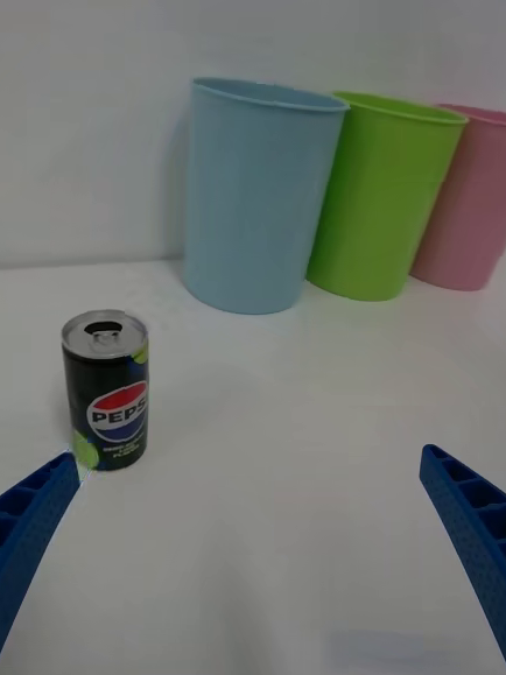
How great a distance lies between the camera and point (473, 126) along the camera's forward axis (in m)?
0.553

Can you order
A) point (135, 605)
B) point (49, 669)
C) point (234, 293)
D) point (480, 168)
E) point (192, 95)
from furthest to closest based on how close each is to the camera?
point (480, 168) → point (234, 293) → point (192, 95) → point (135, 605) → point (49, 669)

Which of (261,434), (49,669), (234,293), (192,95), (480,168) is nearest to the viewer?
(49,669)

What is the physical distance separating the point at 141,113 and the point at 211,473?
401 millimetres

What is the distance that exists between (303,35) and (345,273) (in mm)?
281

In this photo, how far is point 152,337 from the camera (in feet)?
1.530

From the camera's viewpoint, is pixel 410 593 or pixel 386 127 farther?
pixel 386 127

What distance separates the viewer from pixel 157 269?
588 mm

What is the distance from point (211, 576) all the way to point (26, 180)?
1.481ft

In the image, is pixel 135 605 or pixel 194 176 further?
pixel 194 176

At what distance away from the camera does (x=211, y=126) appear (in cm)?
42.8

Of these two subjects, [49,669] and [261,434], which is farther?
[261,434]

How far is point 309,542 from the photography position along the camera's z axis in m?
0.286

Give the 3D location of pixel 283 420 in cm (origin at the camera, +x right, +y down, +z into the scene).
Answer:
(2.6, 6.9, 38.2)

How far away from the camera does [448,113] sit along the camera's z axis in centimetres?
56.5

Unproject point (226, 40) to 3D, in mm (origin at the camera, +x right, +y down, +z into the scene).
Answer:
(-29, -327, 496)

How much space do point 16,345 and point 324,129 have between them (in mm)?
354

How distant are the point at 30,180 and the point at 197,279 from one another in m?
0.212

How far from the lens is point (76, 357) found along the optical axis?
26.9 cm

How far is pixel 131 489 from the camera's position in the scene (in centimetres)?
30.9

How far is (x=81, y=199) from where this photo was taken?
531 mm

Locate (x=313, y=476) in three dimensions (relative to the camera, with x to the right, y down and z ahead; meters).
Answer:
(0.044, 0.101, 0.333)

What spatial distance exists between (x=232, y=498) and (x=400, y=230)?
38.4 cm
